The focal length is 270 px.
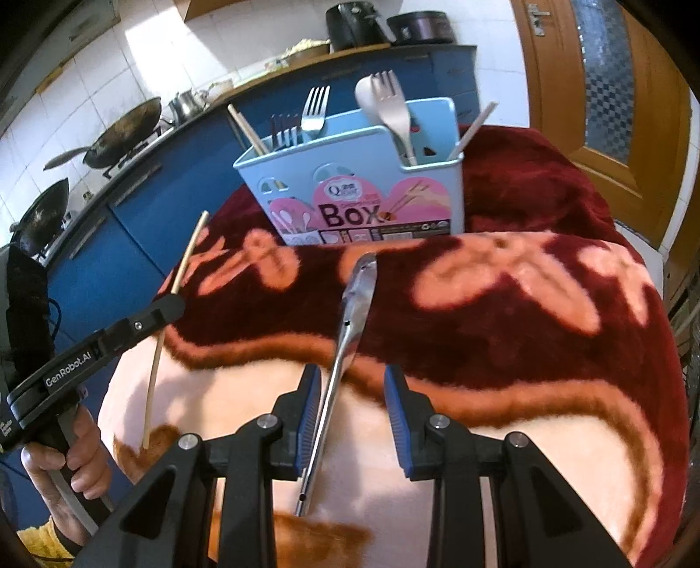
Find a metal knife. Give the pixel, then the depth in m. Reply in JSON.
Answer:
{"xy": [346, 337], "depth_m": 0.173}

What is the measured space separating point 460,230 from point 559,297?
0.107 m

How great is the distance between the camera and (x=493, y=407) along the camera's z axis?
122 millimetres

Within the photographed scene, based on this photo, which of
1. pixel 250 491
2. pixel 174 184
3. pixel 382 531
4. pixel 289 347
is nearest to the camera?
pixel 250 491

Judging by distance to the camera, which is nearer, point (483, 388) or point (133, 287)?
point (483, 388)

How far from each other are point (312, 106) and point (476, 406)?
27.2 centimetres

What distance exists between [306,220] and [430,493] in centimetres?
23.0

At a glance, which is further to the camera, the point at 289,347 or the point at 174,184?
the point at 174,184

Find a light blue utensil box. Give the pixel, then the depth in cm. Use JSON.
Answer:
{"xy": [363, 192], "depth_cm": 19.7}

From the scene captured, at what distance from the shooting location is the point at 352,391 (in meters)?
0.154

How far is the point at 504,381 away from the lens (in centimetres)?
12.8

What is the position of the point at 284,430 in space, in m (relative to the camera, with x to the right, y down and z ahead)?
(-0.021, 0.041, 0.078)

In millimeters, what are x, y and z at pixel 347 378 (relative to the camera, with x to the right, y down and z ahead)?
(-2, 46, 161)

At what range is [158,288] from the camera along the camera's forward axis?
613 mm

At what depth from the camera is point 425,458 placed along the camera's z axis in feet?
0.222

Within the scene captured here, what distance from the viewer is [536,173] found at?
0.226 m

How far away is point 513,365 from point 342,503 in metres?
0.122

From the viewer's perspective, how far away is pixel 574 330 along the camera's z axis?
0.127 meters

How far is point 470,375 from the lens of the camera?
0.450 feet
